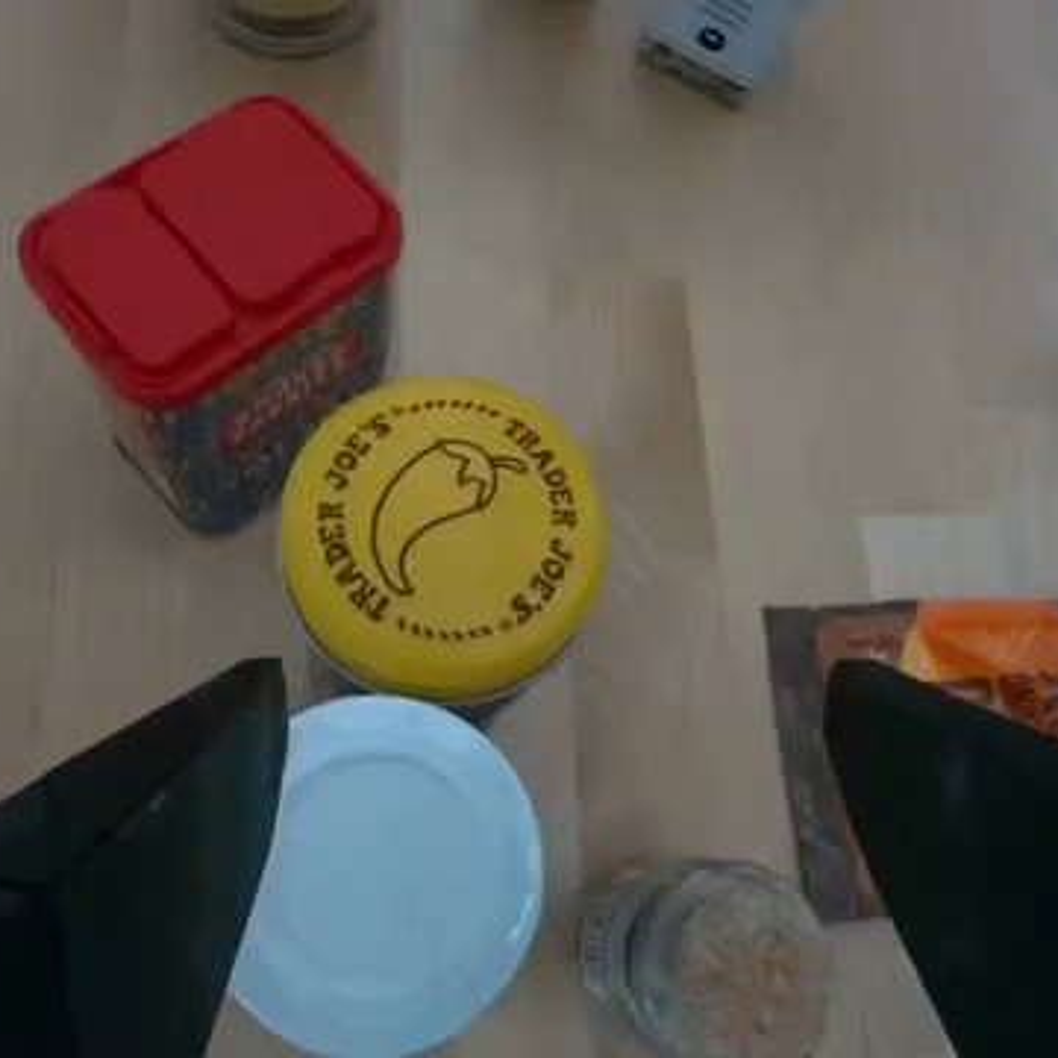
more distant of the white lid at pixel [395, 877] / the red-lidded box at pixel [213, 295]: red-lidded box
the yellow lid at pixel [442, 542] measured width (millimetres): 48
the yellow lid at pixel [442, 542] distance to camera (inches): 5.4
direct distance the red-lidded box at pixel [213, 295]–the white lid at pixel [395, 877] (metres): 0.109
